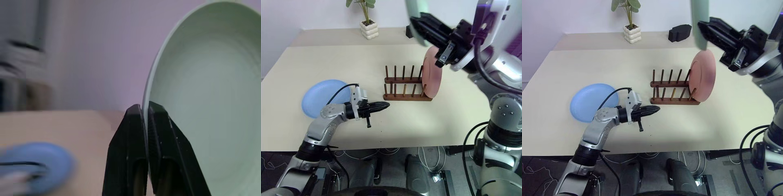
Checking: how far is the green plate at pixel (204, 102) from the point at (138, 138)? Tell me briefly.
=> 8.6 cm
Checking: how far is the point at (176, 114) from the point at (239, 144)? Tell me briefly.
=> 8.1 cm
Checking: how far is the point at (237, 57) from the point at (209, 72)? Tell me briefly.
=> 3.8 cm
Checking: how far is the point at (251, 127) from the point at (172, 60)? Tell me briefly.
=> 11.0 cm
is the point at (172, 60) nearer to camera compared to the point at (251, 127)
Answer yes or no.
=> yes
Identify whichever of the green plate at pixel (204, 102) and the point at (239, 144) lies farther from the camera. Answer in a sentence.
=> That would be the point at (239, 144).
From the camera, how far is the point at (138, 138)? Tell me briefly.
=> Roughly 6.5 cm from the viewpoint.
